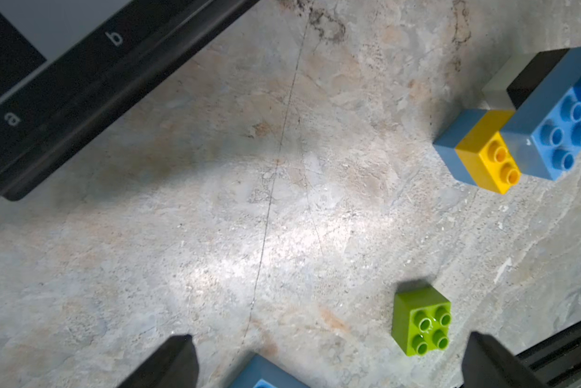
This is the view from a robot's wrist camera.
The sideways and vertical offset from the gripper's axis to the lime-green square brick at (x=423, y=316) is 6 cm to the right and 8 cm down.
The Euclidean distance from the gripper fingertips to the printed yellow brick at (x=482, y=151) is 13 cm.
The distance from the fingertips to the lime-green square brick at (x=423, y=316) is 12 cm.
